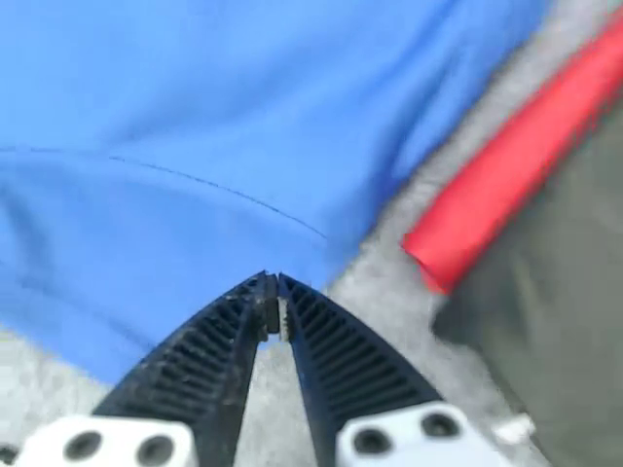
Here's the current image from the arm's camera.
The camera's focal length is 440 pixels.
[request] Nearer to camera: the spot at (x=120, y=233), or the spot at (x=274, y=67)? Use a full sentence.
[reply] Of the spot at (x=120, y=233) and the spot at (x=274, y=67), the lower depth value goes to the spot at (x=274, y=67).
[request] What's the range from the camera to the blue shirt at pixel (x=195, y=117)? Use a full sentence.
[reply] The range from the camera to the blue shirt at pixel (x=195, y=117) is 5.7 inches.
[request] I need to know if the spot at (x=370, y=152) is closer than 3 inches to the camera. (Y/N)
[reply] N
